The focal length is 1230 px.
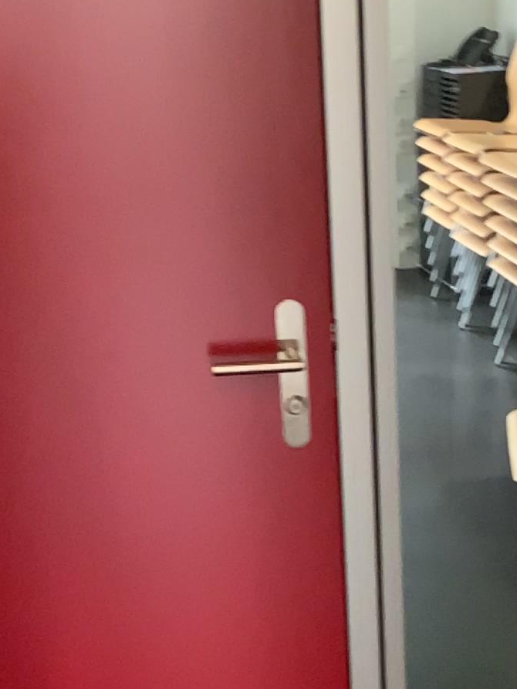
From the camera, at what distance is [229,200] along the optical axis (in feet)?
5.68

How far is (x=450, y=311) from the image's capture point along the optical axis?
11.8ft

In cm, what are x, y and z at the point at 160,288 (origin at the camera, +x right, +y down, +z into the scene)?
(-14, -8, 175)

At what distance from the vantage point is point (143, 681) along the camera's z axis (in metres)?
1.94

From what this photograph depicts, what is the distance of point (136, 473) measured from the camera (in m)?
1.83

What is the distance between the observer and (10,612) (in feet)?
6.14

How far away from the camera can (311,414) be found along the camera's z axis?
184 cm

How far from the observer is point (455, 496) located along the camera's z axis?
3.64 m

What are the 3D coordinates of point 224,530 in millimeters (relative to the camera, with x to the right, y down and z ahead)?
(-51, 282, 1877)

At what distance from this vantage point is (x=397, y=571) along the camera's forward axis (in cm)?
330

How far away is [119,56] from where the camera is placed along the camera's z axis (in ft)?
5.40

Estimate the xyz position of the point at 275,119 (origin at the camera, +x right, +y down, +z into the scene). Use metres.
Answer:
(0.02, -0.31, 1.71)
